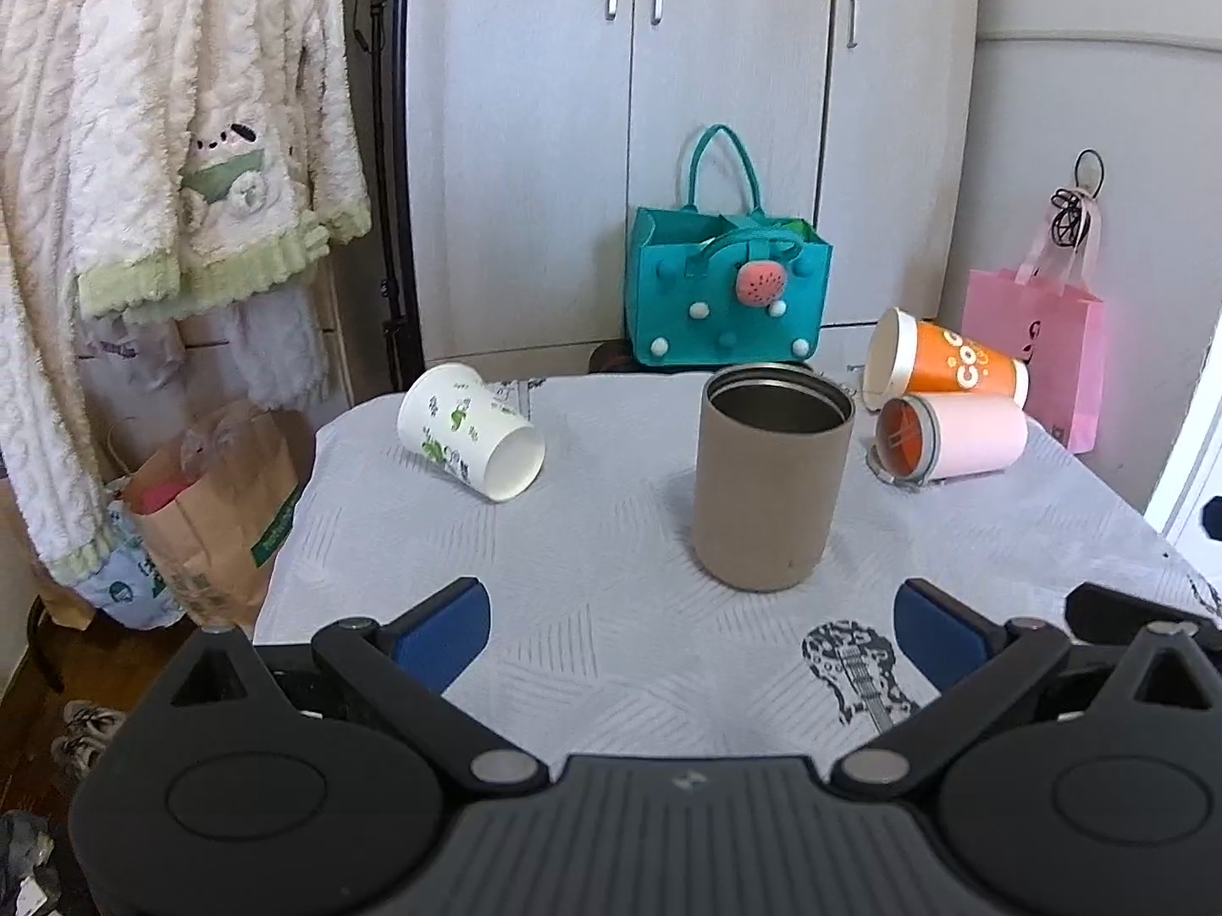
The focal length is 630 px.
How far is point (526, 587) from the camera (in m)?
0.325
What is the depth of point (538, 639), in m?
0.293
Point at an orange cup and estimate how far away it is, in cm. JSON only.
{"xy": [910, 358], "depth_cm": 48.5}
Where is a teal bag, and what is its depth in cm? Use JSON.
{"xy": [717, 289], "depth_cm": 88.9}
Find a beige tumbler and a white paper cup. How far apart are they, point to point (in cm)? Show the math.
Beige tumbler: pixel (773, 443), depth ≈ 28.2 cm
White paper cup: pixel (454, 420), depth ≈ 36.8 cm
Difference across the image ≈ 18.1 cm
Depth difference = 36.8 - 28.2 = 8.6 cm
Distance = √(difference across the image² + depth difference²) = √(18.1² + 8.6²) = 20.0 cm
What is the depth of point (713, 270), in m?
0.868
